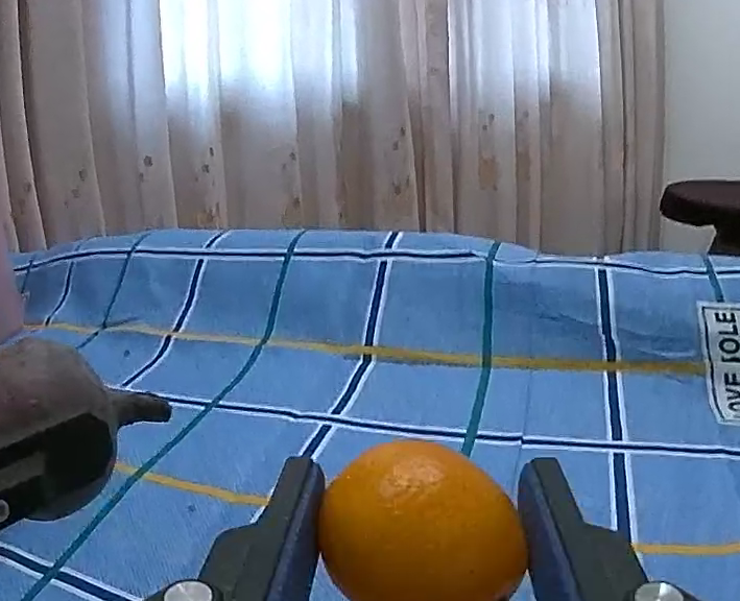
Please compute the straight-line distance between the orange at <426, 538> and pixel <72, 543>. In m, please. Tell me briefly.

It comes to 0.22 m.

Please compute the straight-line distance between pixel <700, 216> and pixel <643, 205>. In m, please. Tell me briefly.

It comes to 0.49 m.

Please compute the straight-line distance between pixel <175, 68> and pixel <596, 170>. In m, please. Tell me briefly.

It comes to 1.44 m.

